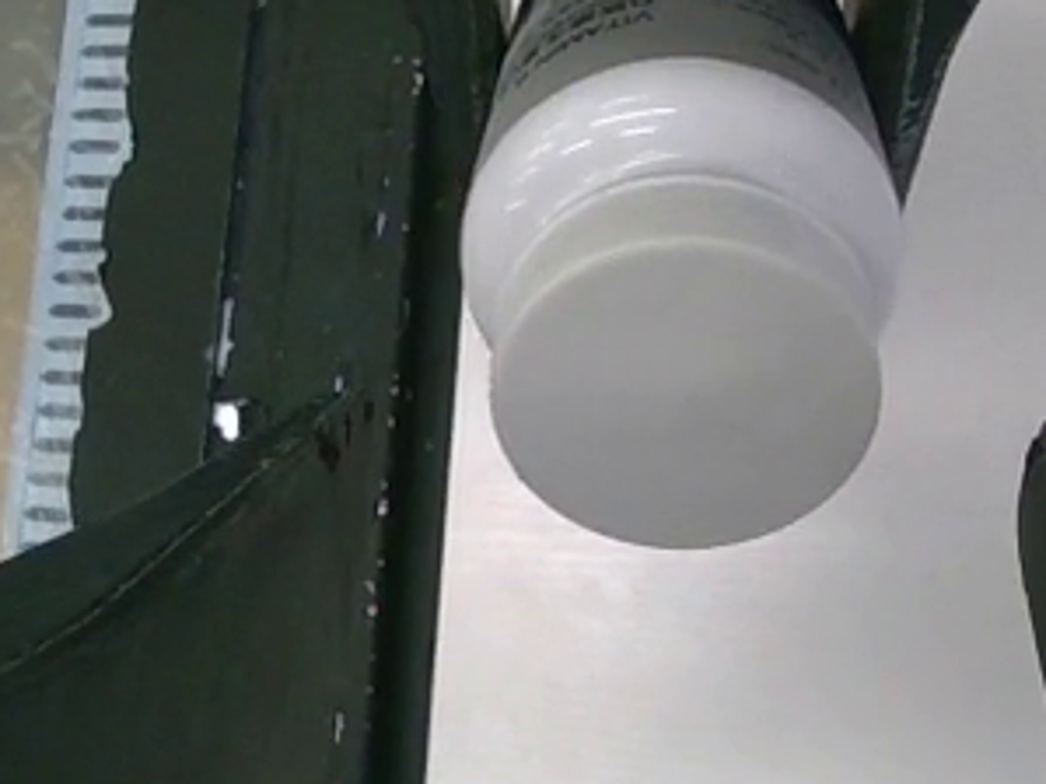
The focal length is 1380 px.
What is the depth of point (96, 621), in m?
0.087
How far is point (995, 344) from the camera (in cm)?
40.8
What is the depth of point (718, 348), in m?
0.131
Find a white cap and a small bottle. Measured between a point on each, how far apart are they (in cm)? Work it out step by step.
White cap: pixel (683, 355), depth ≈ 13.1 cm
Small bottle: pixel (683, 232), depth ≈ 12.6 cm
Offset across the image ≈ 1.2 cm
Depth offset = 13.1 − 12.6 = 0.5 cm
Total distance = √(offset across the image² + depth offset²) = √(1.2² + 0.5²) = 1.3 cm
